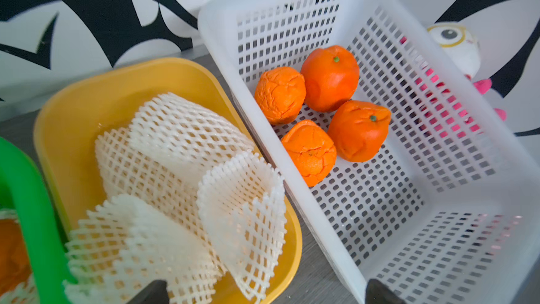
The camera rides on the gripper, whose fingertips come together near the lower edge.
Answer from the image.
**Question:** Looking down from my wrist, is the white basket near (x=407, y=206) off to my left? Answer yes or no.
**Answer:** no

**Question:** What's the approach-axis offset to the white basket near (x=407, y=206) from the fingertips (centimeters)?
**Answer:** approximately 18.3 cm

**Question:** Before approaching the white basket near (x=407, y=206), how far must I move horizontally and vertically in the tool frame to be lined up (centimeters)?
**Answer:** 21.1 cm to the right / 8.1 cm down

